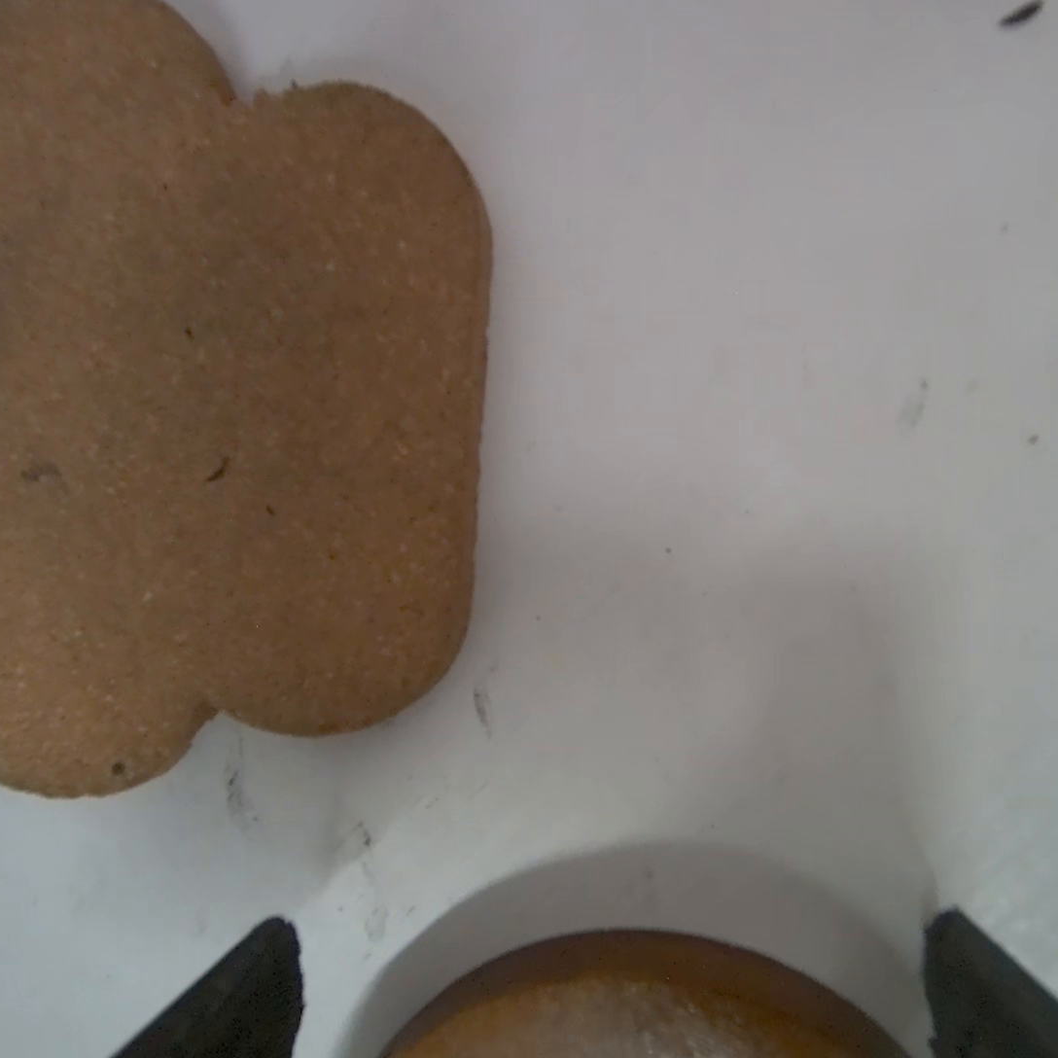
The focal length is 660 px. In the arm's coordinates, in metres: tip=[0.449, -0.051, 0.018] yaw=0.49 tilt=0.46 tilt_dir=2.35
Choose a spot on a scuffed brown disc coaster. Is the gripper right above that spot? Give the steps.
Scuffed brown disc coaster: at (617, 1047)
Where the gripper would land: (613, 950)
Error right in the image ≈ 0.001 m
Error up in the image ≈ -0.012 m
Image right, in the arm's axes = (cos(yaw), sin(yaw)) = (cos(0.49), sin(0.49)) = (0.882, 0.471)
Image up, in the arm's axes = (-sin(yaw), cos(yaw)) = (-0.471, 0.882)
Move = error right × image right + error up × image up = 0.001 × (0.882, 0.471) + (-0.012) × (-0.471, 0.882) = (0.007, -0.010) m
New position = tip + move = (0.449, -0.051) + (0.007, -0.010) = (0.456, -0.061) m
Length of the move = √(0.007² + (-0.010)²) = 0.012 m
Lined up (within 0.02 m)? 0.012 < 0.02, so yes
